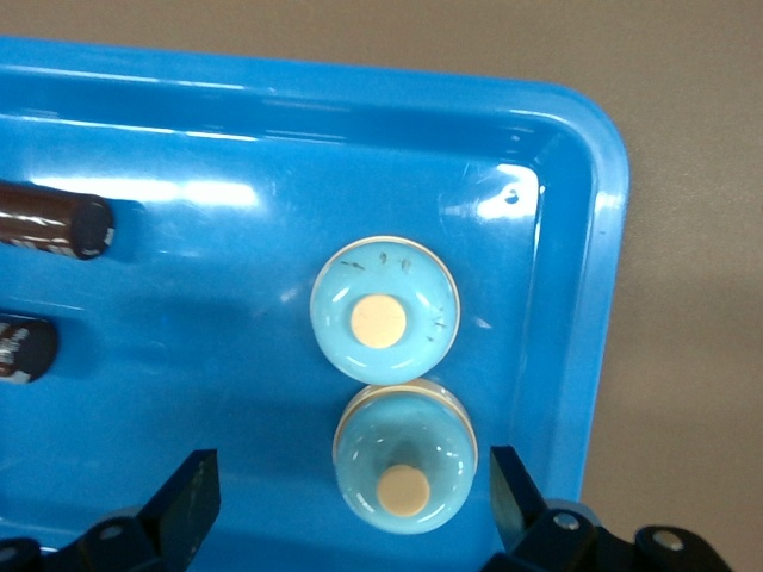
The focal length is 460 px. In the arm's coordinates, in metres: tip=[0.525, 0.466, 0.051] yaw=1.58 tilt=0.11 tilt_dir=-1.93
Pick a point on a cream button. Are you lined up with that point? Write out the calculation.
Cream button: pixel (404, 468)
Where the gripper would land: (363, 430)
Offset right in the image ≈ 0.017 m
Offset up in the image ≈ -0.011 m
Image right, in the arm's axes = (cos(yaw), sin(yaw)) = (cos(1.58), sin(1.58)) = (-0.009, 1.000)
Image up, in the arm's axes = (-sin(yaw), cos(yaw)) = (-1.000, -0.009)
Move = offset right · image right + offset up · image up = 0.017 · (-0.009, 1.000) + (-0.011) · (-1.000, -0.009) = (0.011, 0.017) m
New position = tip + move = (0.525, 0.466) + (0.011, 0.017) = (0.536, 0.483) m
Length of the move = √(0.011² + 0.017²) = 0.02025 m
Lined up (within 0.02 m)? 0.02025 ≥ 0.02, so no
